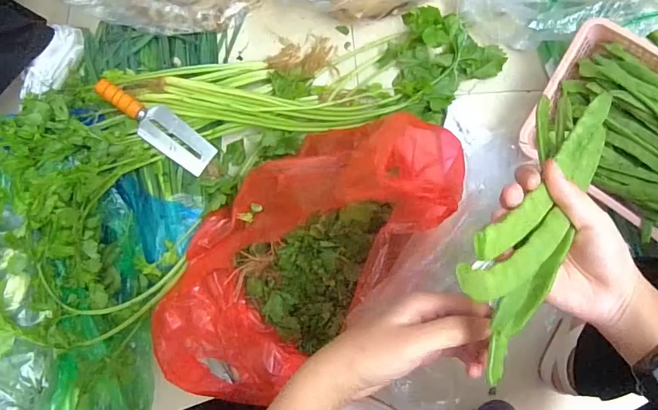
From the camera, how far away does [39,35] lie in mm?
756

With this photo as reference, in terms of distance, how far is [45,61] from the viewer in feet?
2.606

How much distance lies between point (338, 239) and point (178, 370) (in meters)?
0.269

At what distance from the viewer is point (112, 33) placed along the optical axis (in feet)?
2.639

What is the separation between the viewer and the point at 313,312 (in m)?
0.667

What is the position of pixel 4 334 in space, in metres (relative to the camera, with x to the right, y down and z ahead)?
(-0.441, 0.149, 0.516)

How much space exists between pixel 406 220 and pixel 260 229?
0.688ft

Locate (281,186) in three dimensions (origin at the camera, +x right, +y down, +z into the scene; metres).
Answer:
(-0.058, -0.023, 0.584)

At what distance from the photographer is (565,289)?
28.1cm

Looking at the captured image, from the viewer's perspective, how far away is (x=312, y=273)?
0.645 meters

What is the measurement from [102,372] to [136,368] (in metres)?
0.079

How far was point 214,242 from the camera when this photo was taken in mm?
640

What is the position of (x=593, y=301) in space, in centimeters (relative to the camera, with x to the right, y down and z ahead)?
(17.5, 5.9, 27.7)

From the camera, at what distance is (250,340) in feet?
2.136

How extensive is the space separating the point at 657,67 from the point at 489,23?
10.24 inches

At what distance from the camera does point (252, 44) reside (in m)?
0.790
